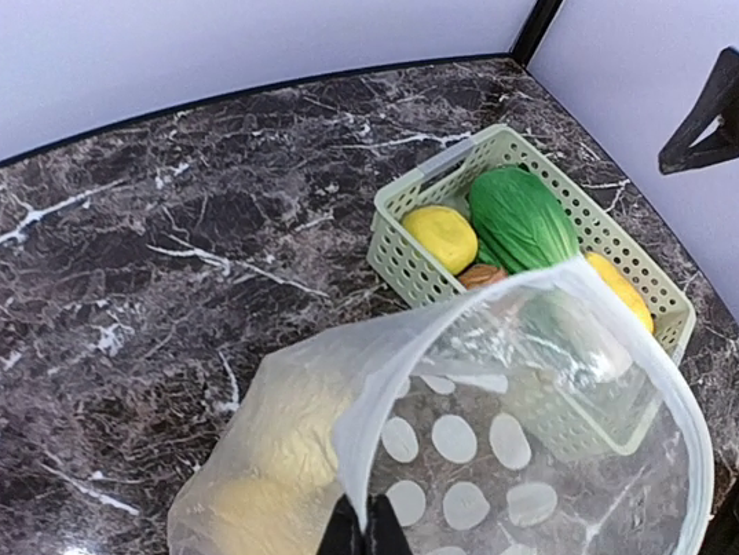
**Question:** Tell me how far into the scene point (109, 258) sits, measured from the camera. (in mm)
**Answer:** 379

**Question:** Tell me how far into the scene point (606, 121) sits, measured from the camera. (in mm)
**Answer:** 713

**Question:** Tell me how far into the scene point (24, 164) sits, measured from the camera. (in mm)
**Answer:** 403

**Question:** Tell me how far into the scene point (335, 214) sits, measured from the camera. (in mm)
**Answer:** 464

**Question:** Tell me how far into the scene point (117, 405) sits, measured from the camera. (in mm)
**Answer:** 320

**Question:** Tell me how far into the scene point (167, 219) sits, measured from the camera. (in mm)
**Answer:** 415

